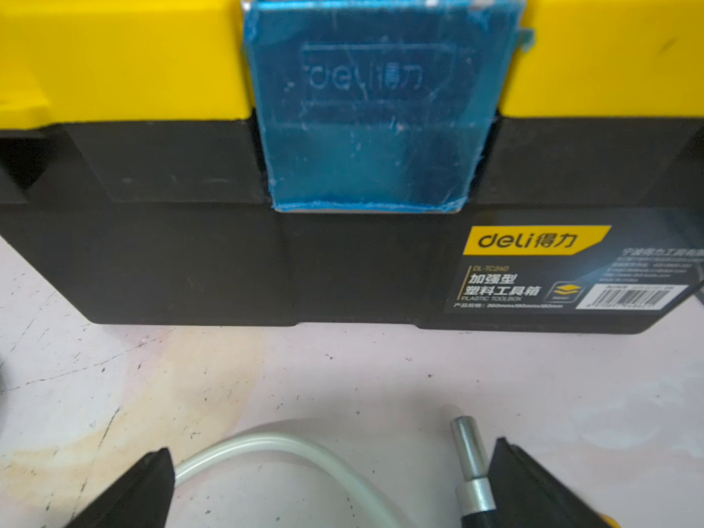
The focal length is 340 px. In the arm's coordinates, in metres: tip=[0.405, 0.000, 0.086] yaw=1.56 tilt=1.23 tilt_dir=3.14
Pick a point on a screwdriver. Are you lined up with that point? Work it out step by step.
Screwdriver: pixel (466, 448)
Where the gripper would land if lowered straight down: (331, 521)
Error right in the picture ~ 0.060 m
Error up in the picture ~ 0.024 m
Picture right, in the arm's axes = (cos(yaw), sin(yaw)) = (cos(1.56), sin(1.56)) = (0.011, 1.000)
Picture up, in the arm's axes = (-sin(yaw), cos(yaw)) = (-1.000, 0.011)
Move = error right * picture right + error up * picture up = 0.060 * (0.011, 1.000) + 0.024 * (-1.000, 0.011) = (-0.023, 0.060) m
Target = tip + move = (0.405, 0.000) + (-0.023, 0.060) = (0.382, 0.060) m
Distance to move = sqrt((-0.023)**2 + 0.060**2) = 0.064 m
Lined up (within 0.02 m)? 0.064 >= 0.02, so no
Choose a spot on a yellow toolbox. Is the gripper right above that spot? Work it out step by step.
Yellow toolbox: pixel (110, 56)
Where the gripper would land if lowered straight down: (331, 521)
Error right in the picture ~ -0.054 m
Error up in the picture ~ 0.064 m
Picture right, in the arm's axes = (cos(yaw), sin(yaw)) = (cos(1.56), sin(1.56)) = (0.011, 1.000)
Picture up, in the arm's axes = (-sin(yaw), cos(yaw)) = (-1.000, 0.011)
Move = error right * picture right + error up * picture up = -0.054 * (0.011, 1.000) + 0.064 * (-1.000, 0.011) = (-0.065, -0.053) m
Target = tip + move = (0.405, 0.000) + (-0.065, -0.053) = (0.340, -0.053) m
Distance to move = sqrt((-0.065)**2 + (-0.053)**2) = 0.084 m
Lined up (within 0.02 m)? 0.084 >= 0.02, so no
